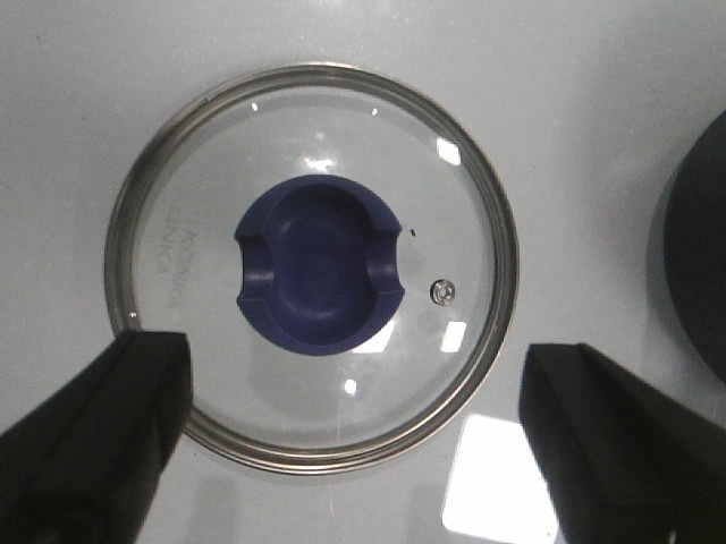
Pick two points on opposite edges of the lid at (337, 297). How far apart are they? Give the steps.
True span ≈ 17.3 cm
Opposite edges: (198, 99), (432, 432)
Apparent span = sqrt((432 - 198)^2 + (432 - 99)^2) = 407 px
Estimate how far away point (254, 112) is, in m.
0.24
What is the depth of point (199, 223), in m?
0.24
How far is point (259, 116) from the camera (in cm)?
24.2
